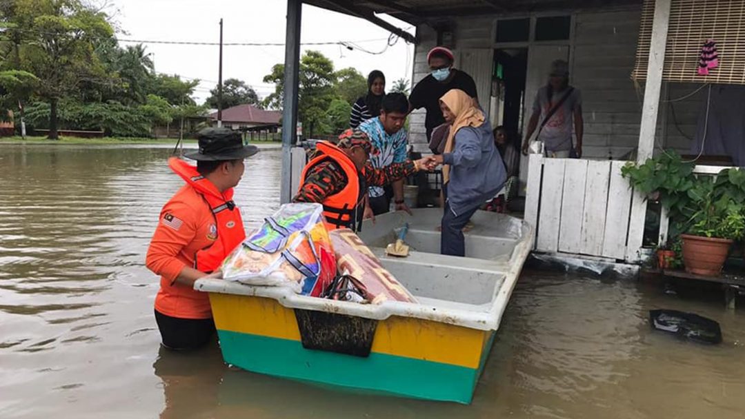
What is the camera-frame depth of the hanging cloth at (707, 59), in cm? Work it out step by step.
Edge pixels: (711, 39), (706, 75)
True span across the line of sight ≈ 31.1 cm
Apparent span = √((711 - 706)² + (75 - 39)²) = 36 px
Focal length ≈ 550 px
Distance from the camera = focal length × true span / apparent span = 550 × 31.1 / 36 = 475.1 cm
